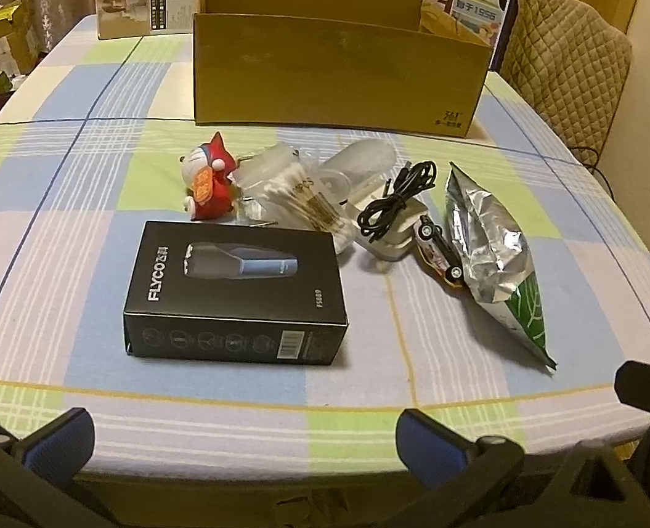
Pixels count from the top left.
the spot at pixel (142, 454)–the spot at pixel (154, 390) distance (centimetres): 4.1
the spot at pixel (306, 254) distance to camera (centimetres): 28.7
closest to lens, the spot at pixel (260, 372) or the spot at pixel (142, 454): spot at pixel (142, 454)
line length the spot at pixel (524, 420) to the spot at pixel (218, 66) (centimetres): 41.3
